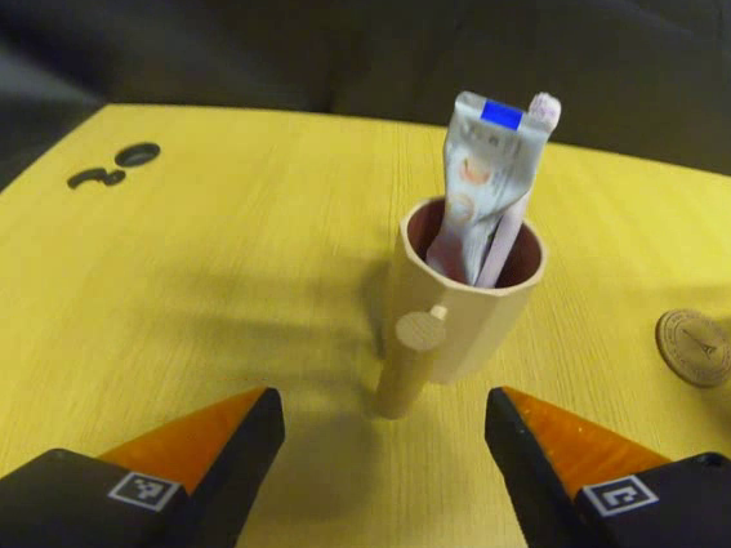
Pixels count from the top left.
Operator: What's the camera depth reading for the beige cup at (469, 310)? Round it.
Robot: In this image, the depth of the beige cup at (469, 310) is roughly 18 cm.
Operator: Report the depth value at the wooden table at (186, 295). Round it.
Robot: The camera depth at the wooden table at (186, 295) is 27 cm.
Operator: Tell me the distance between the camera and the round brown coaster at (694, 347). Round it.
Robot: The z-distance from the camera to the round brown coaster at (694, 347) is 26 cm.
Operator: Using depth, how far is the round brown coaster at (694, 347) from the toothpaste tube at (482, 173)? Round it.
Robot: Taking depth into account, the round brown coaster at (694, 347) and the toothpaste tube at (482, 173) are 26 cm apart.
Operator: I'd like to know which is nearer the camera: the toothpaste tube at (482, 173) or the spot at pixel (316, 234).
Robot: Of the toothpaste tube at (482, 173) and the spot at pixel (316, 234), the camera is closer to the toothpaste tube at (482, 173).
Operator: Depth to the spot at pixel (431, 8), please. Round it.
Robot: The spot at pixel (431, 8) lies at roughly 31 cm from the camera.
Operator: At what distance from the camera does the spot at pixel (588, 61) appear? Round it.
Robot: In this image, the depth of the spot at pixel (588, 61) is roughly 33 cm.
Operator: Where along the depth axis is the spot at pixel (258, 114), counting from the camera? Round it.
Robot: Judging by eye, the spot at pixel (258, 114) is 47 cm from the camera.
